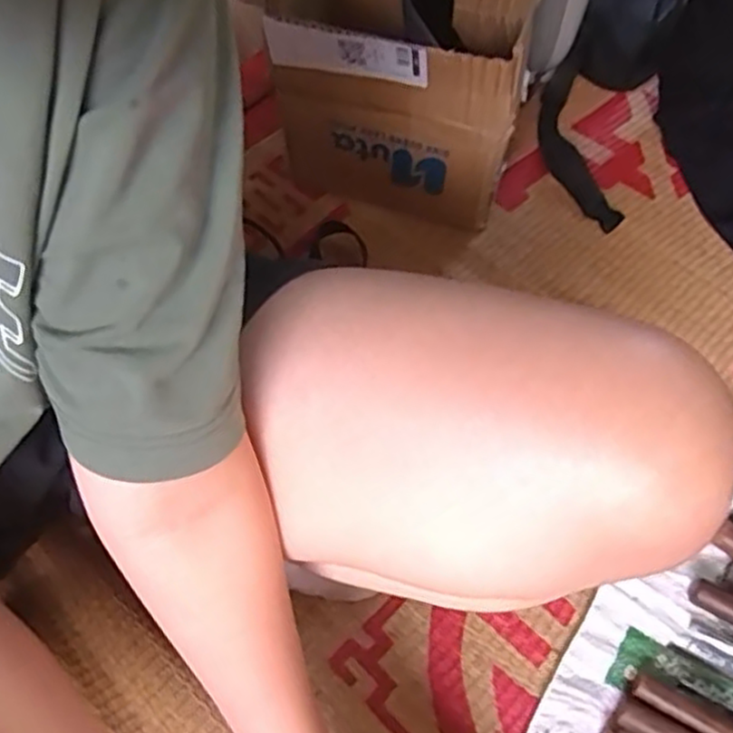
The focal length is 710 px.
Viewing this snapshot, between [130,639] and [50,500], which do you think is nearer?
[50,500]

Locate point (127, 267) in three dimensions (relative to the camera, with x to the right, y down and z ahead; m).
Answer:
(-0.085, -0.035, 0.251)

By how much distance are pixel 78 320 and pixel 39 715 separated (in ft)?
0.649

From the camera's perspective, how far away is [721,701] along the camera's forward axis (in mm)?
533

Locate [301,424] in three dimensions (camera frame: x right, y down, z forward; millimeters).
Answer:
(-30, 27, 324)

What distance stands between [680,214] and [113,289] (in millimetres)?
722

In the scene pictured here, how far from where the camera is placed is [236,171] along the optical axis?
266 mm

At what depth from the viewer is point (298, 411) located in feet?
1.064

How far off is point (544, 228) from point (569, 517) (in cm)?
57.0

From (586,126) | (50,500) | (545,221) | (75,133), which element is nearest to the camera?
(75,133)

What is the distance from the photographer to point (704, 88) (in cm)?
76.4

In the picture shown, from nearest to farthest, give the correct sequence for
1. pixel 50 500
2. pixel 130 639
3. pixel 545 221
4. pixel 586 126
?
pixel 50 500 < pixel 130 639 < pixel 545 221 < pixel 586 126

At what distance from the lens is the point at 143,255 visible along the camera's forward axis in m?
0.250

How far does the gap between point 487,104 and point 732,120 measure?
0.958 ft

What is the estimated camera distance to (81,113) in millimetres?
219

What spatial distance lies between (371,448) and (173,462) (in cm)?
8.3

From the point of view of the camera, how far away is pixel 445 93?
625 mm

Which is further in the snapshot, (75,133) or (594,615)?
(594,615)

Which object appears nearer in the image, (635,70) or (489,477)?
(489,477)

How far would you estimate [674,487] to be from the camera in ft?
0.879

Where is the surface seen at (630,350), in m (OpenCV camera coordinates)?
(0.107, -0.007, 0.289)

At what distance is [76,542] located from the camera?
0.580 m

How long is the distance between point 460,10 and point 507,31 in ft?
0.175
